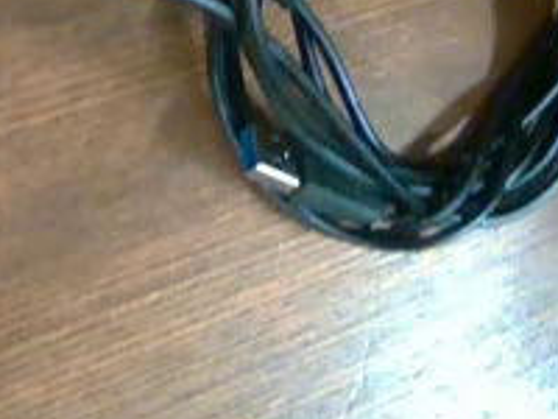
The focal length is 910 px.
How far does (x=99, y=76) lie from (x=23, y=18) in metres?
0.02

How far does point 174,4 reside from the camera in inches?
8.08

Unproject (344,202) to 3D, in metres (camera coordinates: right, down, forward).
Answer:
(0.015, -0.002, 0.212)

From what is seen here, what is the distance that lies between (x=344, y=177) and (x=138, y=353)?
0.06 m

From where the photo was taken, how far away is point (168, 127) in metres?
0.21

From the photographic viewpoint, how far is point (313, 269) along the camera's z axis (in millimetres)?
220

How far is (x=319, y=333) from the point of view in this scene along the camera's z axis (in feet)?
0.72

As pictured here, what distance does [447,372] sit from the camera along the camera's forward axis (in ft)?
0.77

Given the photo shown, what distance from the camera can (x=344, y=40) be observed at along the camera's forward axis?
0.22 meters

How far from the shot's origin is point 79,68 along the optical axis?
0.647 ft

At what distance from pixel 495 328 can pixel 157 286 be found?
91 millimetres

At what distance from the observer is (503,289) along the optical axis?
24.1 centimetres

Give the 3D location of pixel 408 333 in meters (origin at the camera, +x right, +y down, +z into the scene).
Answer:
(0.032, 0.030, 0.231)

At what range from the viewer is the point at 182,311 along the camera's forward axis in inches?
8.18

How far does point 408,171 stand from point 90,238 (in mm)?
78

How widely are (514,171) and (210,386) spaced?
90 millimetres

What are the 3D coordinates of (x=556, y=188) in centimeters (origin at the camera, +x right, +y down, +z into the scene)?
(7.2, -0.6, 24.0)

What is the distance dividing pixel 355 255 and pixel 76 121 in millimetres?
75
